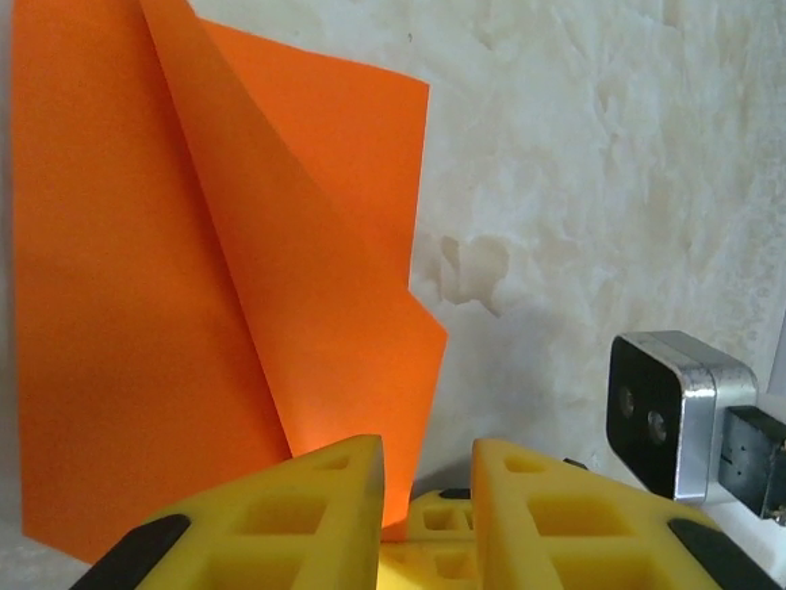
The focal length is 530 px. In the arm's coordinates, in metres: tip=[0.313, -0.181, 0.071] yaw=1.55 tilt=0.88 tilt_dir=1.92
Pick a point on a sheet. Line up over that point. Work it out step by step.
Sheet: at (202, 280)
Spot straight below the gripper: (280, 392)
Gap right in the picture ≈ -0.013 m
Gap up in the picture ≈ 0.028 m
Picture right, in the arm's axes = (cos(yaw), sin(yaw)) = (cos(1.55), sin(1.55)) = (0.021, 1.000)
Picture up, in the arm's axes = (-sin(yaw), cos(yaw)) = (-1.000, 0.021)
Move = gap right * picture right + gap up * picture up = -0.013 * (0.021, 1.000) + 0.028 * (-1.000, 0.021) = (-0.028, -0.012) m
Goal = tip + move = (0.313, -0.181) + (-0.028, -0.012) = (0.285, -0.193) m
Length of the move = sqrt((-0.028)^2 + (-0.012)^2) = 0.030 m
Lined up already (within 0.02 m)? 0.030 >= 0.02, so no
